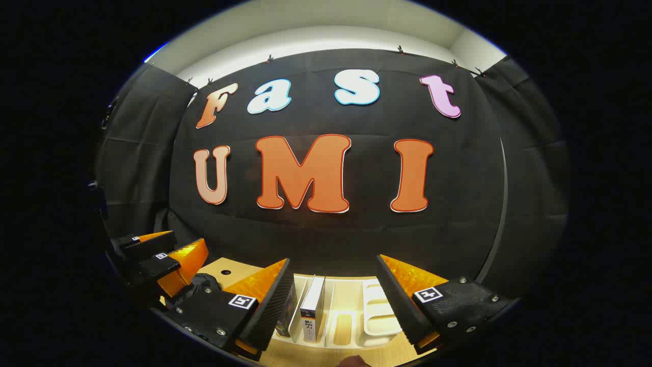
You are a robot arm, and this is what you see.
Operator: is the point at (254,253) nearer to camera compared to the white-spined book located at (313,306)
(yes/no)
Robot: No
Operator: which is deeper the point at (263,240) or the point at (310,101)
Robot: point at (263,240)
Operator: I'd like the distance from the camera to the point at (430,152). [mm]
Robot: 522
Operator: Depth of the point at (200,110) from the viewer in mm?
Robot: 627
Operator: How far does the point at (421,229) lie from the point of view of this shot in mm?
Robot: 570
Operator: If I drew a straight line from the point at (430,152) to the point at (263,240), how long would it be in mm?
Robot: 806
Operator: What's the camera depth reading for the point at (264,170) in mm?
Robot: 588
